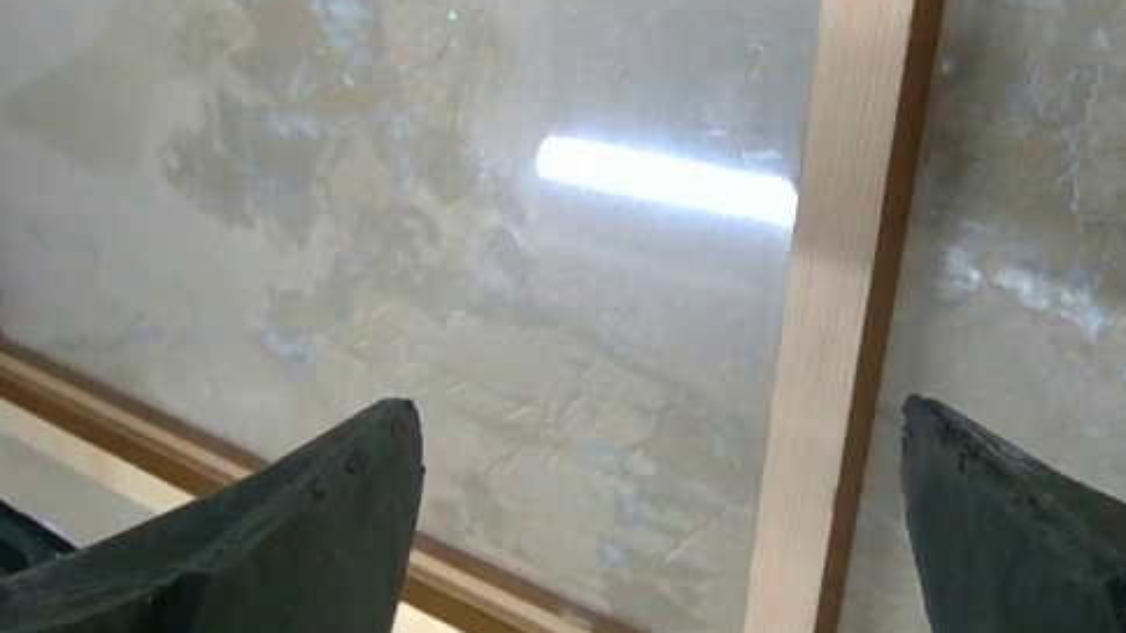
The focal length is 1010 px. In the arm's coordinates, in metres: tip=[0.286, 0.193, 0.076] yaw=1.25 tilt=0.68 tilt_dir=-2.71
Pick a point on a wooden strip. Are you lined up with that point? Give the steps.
Wooden strip: pixel (866, 145)
Going straight down, the gripper lands at: (778, 318)
Offset right in the image ~ 0.015 m
Offset up in the image ~ 0.034 m
Image right, in the arm's axes = (cos(yaw), sin(yaw)) = (cos(1.25), sin(1.25)) = (0.315, 0.949)
Image up, in the arm's axes = (-sin(yaw), cos(yaw)) = (-0.949, 0.315)
Move = offset right * image right + offset up * image up = 0.015 * (0.315, 0.949) + 0.034 * (-0.949, 0.315) = (-0.028, 0.025) m
Goal = tip + move = (0.286, 0.193) + (-0.028, 0.025) = (0.258, 0.218) m
Distance to move = sqrt((-0.028)**2 + 0.025**2) = 0.038 m
Lined up (within 0.02 m)? 0.038 >= 0.02, so no
